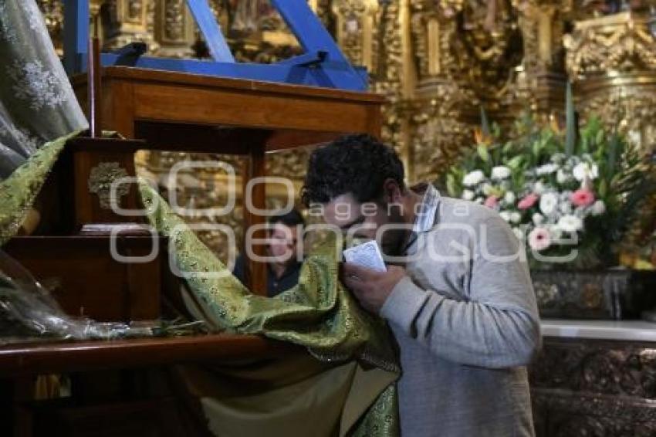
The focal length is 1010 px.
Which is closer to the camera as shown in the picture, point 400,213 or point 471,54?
point 400,213

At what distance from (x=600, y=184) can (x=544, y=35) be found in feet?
8.42

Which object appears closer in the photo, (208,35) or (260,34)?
(208,35)

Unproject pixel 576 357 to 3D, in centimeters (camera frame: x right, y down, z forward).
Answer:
(82, 46, 334)

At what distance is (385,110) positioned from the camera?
5.63 m

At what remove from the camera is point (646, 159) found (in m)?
5.06

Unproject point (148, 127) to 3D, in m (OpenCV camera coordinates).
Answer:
(-0.39, -0.20, 2.21)

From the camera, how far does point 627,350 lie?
10.5 feet

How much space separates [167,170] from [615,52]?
2562mm

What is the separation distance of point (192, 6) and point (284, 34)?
3.01 meters

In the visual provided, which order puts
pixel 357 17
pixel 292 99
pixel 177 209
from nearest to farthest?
pixel 292 99 < pixel 177 209 < pixel 357 17

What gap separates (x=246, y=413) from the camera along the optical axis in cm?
154

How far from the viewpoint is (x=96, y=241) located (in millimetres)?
1430

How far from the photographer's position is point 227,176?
4.69 m

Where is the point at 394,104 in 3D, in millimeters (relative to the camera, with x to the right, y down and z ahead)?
(375, -640, 5703)

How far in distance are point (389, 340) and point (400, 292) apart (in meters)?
0.12

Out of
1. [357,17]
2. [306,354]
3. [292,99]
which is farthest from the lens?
[357,17]

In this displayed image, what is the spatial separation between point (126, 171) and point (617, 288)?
2.40m

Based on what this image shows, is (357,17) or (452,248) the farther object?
(357,17)

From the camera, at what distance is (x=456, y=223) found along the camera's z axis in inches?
68.5

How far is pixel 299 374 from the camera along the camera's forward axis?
160cm

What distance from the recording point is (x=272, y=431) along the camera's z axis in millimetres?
1560

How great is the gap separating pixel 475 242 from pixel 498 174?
7.13 feet
